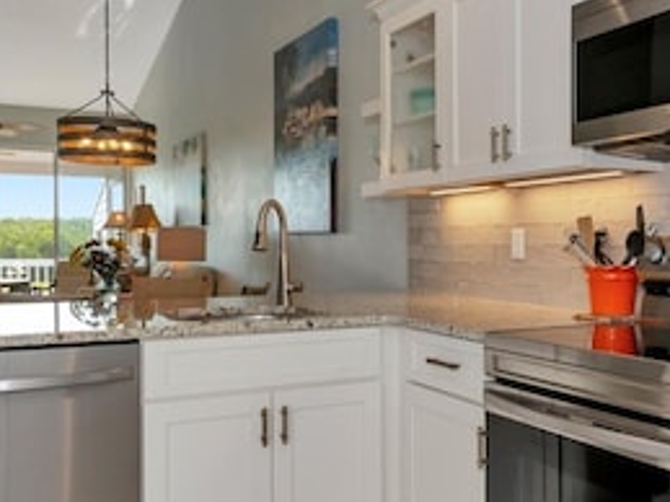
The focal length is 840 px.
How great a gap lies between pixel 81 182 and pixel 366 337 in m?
9.35

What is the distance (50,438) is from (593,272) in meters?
1.65

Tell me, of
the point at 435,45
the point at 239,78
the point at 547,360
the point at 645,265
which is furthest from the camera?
the point at 239,78

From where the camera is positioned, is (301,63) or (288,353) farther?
(301,63)

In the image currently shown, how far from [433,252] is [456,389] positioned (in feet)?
4.00

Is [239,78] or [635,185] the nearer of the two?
[635,185]

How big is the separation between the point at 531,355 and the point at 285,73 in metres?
3.43

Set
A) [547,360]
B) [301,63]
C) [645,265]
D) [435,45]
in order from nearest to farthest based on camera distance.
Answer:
[547,360]
[645,265]
[435,45]
[301,63]

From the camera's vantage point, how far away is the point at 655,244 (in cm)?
245

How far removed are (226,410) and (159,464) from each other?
0.80ft

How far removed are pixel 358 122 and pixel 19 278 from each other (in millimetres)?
8555

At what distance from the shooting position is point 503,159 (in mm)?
2704

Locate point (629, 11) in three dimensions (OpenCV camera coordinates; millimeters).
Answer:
(780, -631, 2108)

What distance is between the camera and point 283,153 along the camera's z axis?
17.3 ft

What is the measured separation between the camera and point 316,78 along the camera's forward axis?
15.4 ft

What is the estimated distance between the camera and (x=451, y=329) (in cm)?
255

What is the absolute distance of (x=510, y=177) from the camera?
107 inches

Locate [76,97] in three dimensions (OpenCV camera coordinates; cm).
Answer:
(-308, -189, 1045)

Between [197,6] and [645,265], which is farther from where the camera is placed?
[197,6]

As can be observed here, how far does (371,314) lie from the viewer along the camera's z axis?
2.96 meters

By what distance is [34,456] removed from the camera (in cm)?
254

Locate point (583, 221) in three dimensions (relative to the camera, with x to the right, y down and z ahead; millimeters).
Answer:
(828, -99, 2727)

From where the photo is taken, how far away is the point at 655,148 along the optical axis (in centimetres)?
226
